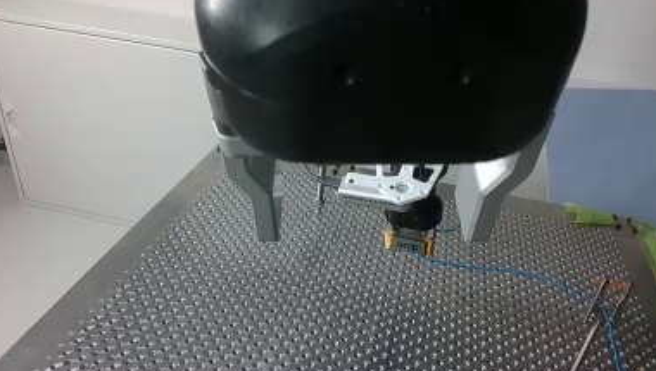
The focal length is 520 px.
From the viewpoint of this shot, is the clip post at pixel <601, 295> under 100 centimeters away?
yep
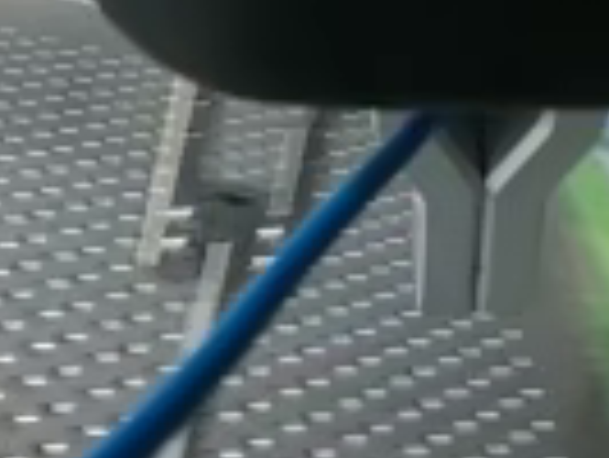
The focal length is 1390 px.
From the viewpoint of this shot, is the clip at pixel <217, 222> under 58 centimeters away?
yep
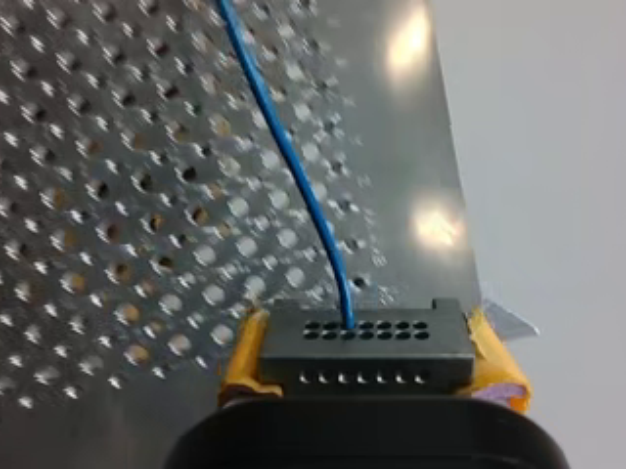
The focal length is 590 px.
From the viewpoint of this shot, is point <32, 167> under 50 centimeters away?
yep
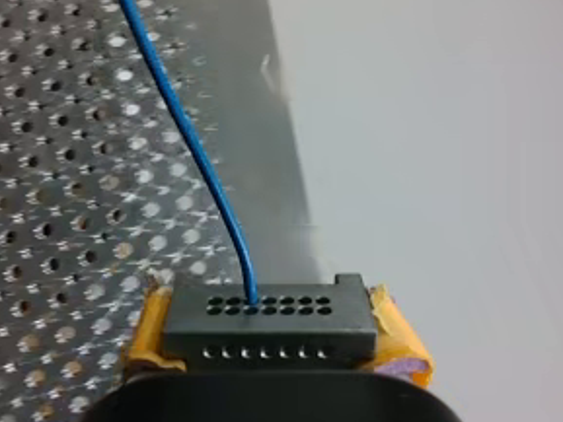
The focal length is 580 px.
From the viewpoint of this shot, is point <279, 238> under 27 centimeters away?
nope
